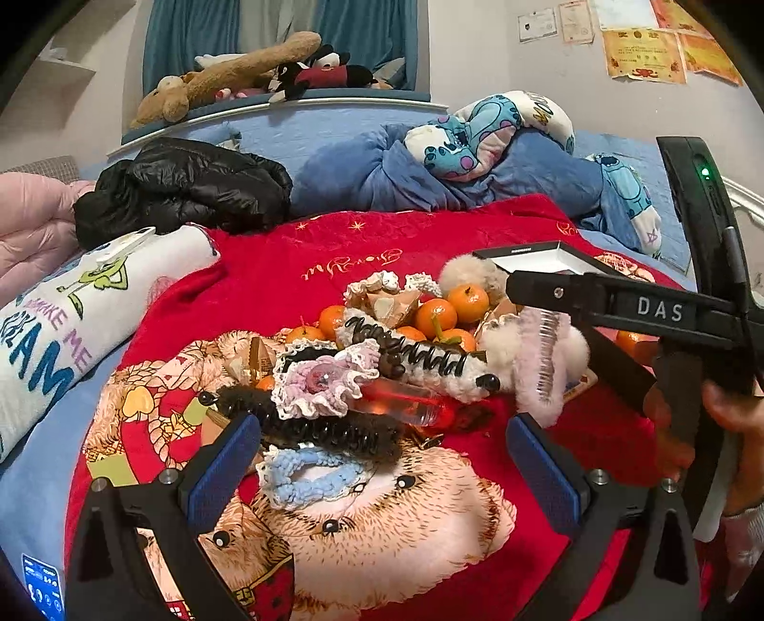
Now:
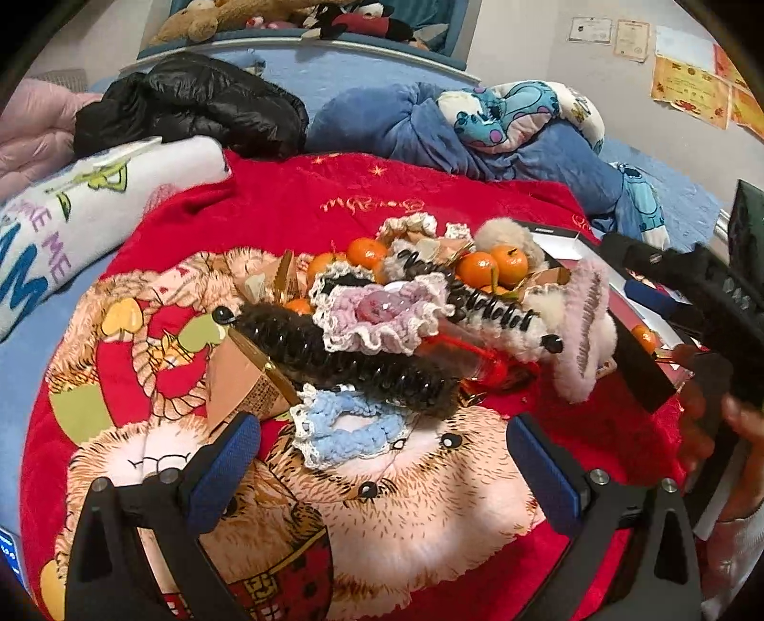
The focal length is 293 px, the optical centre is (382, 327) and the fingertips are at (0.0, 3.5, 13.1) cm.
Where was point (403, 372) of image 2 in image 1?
[346, 429]
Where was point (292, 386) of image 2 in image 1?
[265, 447]
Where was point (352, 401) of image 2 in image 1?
[315, 455]
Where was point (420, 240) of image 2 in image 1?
[377, 299]
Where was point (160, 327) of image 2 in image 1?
[168, 407]
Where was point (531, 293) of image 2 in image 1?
[489, 328]
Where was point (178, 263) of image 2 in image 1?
[178, 353]
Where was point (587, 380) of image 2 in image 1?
[552, 404]
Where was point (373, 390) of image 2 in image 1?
[328, 445]
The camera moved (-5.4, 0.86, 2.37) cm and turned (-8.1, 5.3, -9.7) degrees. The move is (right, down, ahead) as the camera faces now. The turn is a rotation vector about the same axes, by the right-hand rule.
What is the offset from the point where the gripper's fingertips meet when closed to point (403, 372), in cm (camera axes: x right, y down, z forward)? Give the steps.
Match in image 1: (346, 429)
Lens distortion: small
Corrected for the turn = (346, 429) rotated by (8.1, -5.3, 9.7) degrees = (307, 376)
Disparity in x = 307 - 403 = -96 px
Pixels from centre = 307 - 382 = -75 px
Depth = (focal length * move right - pixels from centre * move ahead) / disparity = (293 * (-5.4) - (-75) * 2.37) / (-96) = (-1582.2 - (-177.75)) / (-96) = -1404.45 / (-96) = 14.6 cm
Right of the camera = (x - centre x) * depth / focal length = (403 - 382) * 14.6 / 293 = 1.0 cm
Down from the camera = (y - centre y) * depth / focal length = (372 - 327) * 14.6 / 293 = 2.2 cm
From the fingertips = (right, down, depth) - fingertips = (1.0, 2.2, 14.6) - (0.0, 3.5, 13.1) = (1.0, -1.3, 1.5) cm
If I closed now, would that point be between the fingertips? no
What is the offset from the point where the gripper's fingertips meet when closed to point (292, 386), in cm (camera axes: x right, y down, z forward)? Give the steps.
Match in image 1: (265, 447)
Lens distortion: too large to triangulate
Depth ~ 13.8 cm
Right of the camera ~ -4.4 cm
Down from the camera ~ 2.9 cm
From the fingertips = (right, down, depth) - fingertips = (-4.4, 2.9, 13.8) - (0.0, 3.5, 13.1) = (-4.4, -0.6, 0.7) cm
If I closed now, would that point be between the fingertips? maybe
